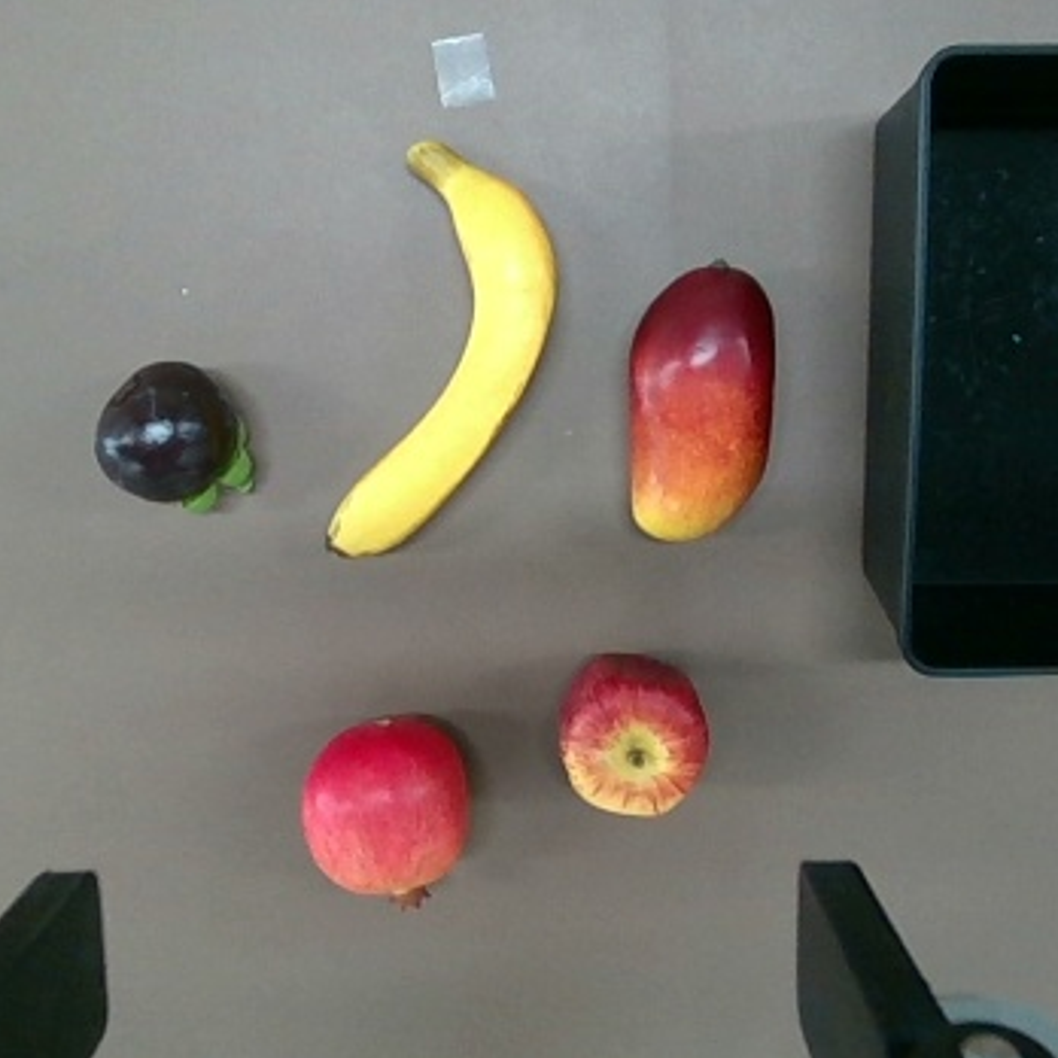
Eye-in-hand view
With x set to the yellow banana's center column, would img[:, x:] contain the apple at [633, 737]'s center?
yes
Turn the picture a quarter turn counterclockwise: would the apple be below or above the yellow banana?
above
